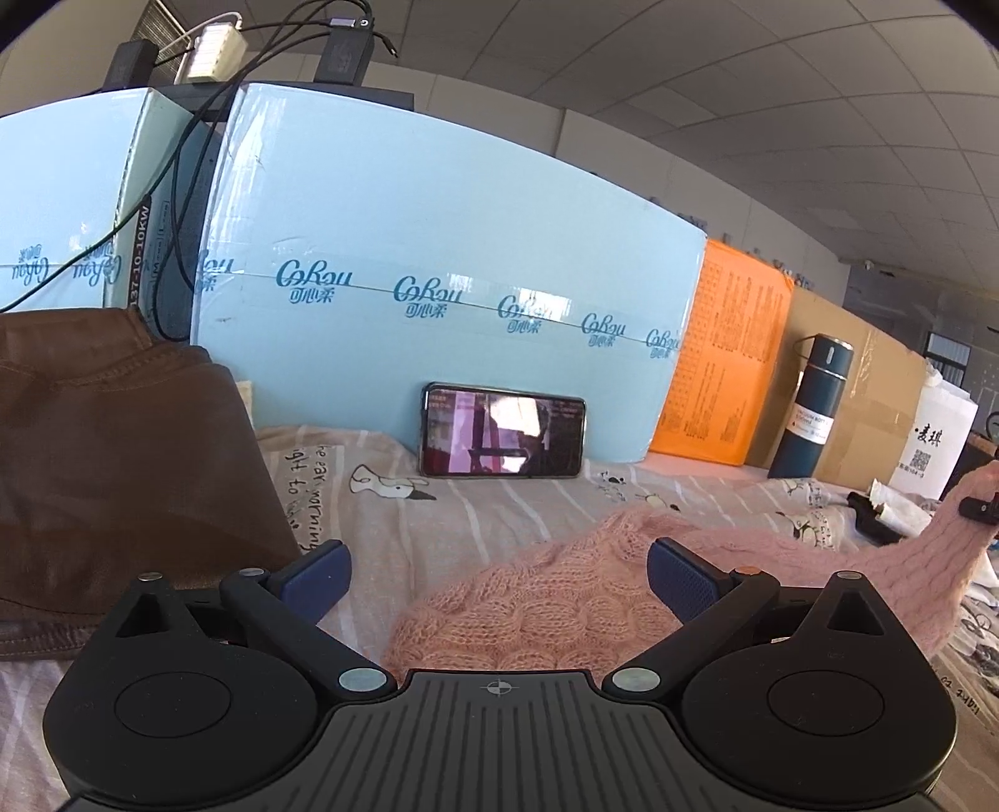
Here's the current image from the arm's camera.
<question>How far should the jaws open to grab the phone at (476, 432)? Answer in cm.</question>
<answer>7 centimetres</answer>
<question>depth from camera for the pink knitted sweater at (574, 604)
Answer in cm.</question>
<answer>21 centimetres</answer>
